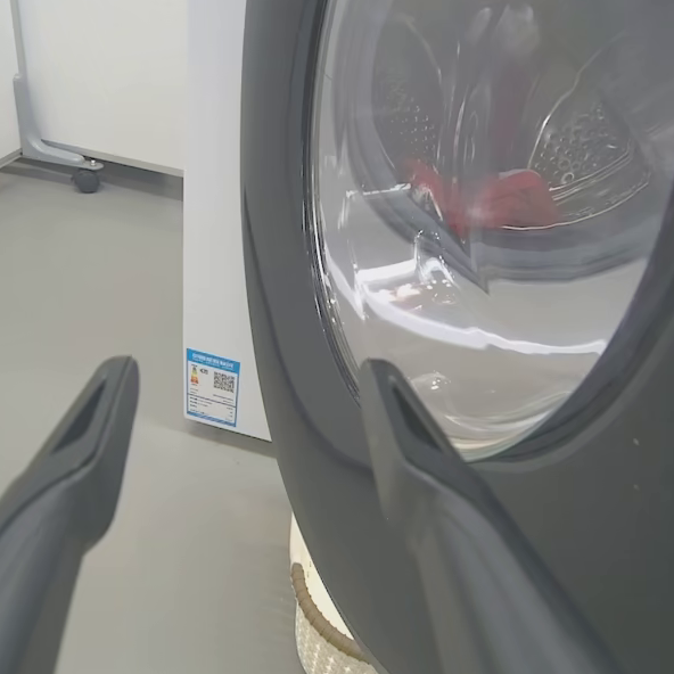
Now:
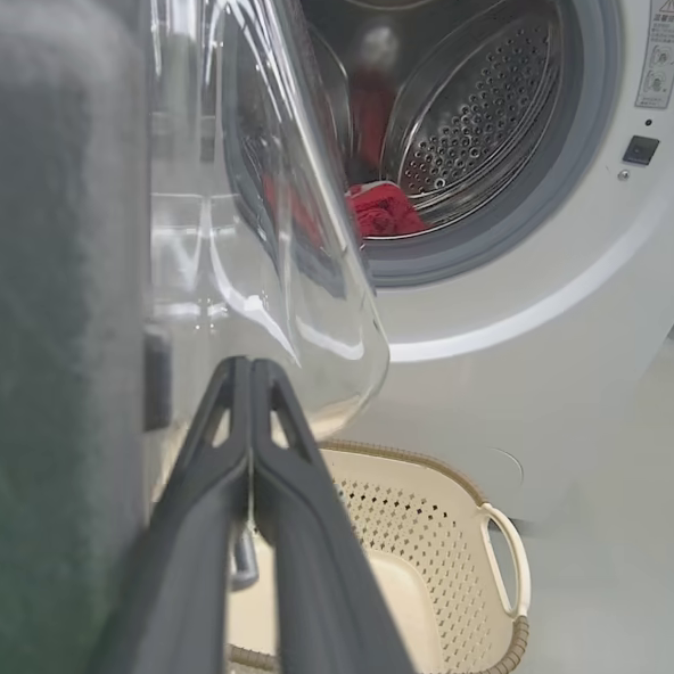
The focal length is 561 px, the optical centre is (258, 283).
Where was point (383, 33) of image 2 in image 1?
[515, 16]
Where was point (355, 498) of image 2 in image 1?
hidden
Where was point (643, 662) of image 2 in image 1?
out of view
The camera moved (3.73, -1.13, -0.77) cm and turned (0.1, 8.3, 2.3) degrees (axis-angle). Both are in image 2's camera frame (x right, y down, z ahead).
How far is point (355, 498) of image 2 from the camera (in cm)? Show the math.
Match in image 1: hidden, so can't triangulate
Depth by eye ≈ 55.8 cm
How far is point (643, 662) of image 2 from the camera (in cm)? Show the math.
Match in image 1: out of view, so can't triangulate
Depth by eye ≈ 53.0 cm
